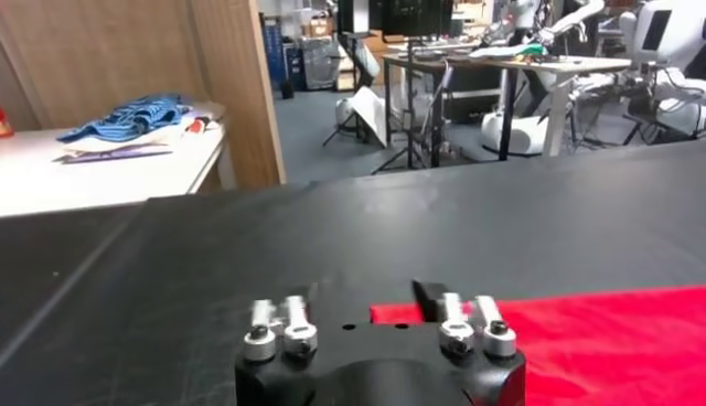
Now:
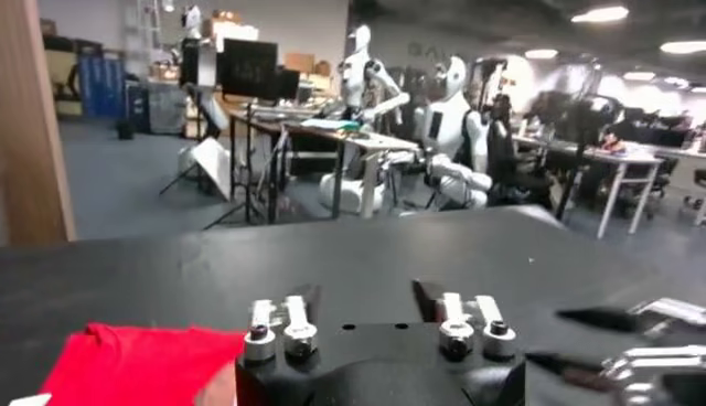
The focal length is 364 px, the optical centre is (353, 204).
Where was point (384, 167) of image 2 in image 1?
[572, 96]
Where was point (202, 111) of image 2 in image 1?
[356, 61]
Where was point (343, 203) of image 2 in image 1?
[511, 144]
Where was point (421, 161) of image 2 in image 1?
[639, 81]
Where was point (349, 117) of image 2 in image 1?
[520, 42]
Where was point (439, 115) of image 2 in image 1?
[664, 14]
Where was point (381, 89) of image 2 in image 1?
[558, 2]
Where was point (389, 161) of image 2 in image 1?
[580, 88]
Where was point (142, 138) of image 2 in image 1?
[301, 95]
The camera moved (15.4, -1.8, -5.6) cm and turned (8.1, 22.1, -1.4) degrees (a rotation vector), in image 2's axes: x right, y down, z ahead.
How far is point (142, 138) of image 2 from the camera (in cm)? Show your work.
Same point in image 1: (301, 95)
Lens distortion: small
Without the rotation = (301, 95) rotated by (-8.1, -22.1, 1.4) degrees = (148, 135)
Parallax in x = 148 - 142 = 6 px, too small to triangulate
Estimated depth: about 518.5 cm
